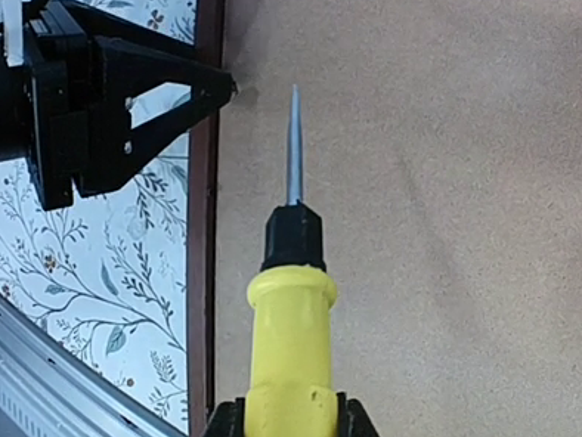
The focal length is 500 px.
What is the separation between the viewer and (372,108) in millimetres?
229

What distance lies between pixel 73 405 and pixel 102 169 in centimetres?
28.1

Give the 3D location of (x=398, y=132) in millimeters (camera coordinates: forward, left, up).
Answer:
(224, -49, 39)

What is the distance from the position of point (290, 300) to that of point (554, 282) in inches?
5.90

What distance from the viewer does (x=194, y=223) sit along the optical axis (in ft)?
0.932

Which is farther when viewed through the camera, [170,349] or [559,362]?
[170,349]

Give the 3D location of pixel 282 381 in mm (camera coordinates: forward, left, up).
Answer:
(86, 1, -29)

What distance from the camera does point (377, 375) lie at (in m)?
0.240

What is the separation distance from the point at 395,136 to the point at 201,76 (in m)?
0.093

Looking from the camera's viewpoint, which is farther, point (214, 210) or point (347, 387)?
point (214, 210)

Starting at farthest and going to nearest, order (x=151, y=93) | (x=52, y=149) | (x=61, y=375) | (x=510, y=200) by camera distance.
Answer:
(x=61, y=375), (x=151, y=93), (x=510, y=200), (x=52, y=149)

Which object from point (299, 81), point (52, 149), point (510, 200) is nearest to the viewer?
point (52, 149)

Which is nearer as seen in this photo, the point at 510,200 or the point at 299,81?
the point at 510,200

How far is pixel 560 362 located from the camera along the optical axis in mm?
196

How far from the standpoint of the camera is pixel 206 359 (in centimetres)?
29.0

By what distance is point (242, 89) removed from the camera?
263 mm

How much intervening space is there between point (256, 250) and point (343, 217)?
54 mm

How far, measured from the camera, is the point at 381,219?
0.762ft

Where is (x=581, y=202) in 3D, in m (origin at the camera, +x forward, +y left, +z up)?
(0.187, -0.121, 0.004)

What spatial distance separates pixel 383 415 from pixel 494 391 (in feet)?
0.189

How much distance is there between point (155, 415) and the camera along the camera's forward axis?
0.335 meters

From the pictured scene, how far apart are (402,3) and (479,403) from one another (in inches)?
7.51

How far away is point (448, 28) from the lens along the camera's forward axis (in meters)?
0.207
